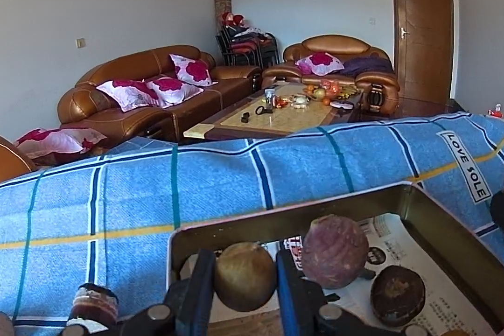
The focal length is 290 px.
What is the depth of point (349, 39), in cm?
315.8
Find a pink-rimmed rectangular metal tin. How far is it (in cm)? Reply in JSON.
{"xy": [453, 243], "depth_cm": 17.0}
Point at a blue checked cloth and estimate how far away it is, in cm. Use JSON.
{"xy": [66, 203], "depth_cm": 23.6}
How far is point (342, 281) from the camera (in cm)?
16.5
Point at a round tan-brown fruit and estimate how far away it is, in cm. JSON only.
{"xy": [245, 276], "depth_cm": 10.3}
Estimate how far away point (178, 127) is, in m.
2.05
